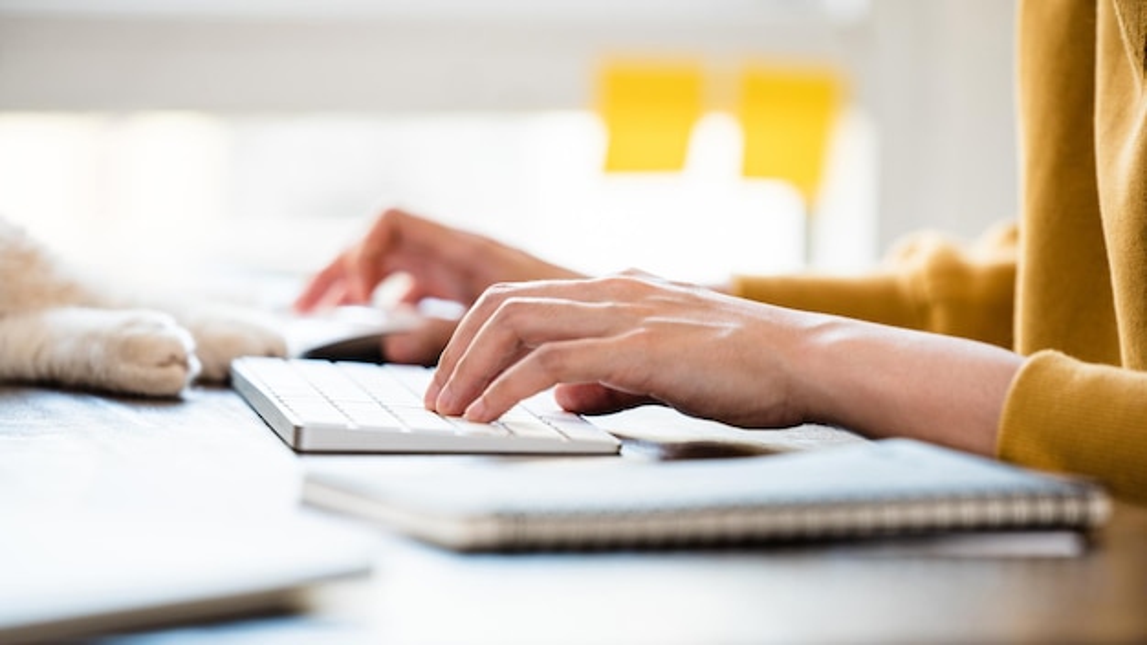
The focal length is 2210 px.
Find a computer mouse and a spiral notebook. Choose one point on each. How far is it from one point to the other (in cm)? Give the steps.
Computer mouse: pixel (350, 349), depth ≈ 107.1 cm
Spiral notebook: pixel (717, 501), depth ≈ 62.8 cm
Offset across the image ≈ 15.3 cm
Depth offset = 107.1 − 62.8 = 44.3 cm
Straight-line distance = √(offset across the image² + depth offset²) = √(15.3² + 44.3²) = 46.9 cm
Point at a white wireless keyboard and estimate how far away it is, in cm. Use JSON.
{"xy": [396, 413], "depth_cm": 82.9}
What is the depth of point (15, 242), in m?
1.044
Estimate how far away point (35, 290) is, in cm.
105.6
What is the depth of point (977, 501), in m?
0.633
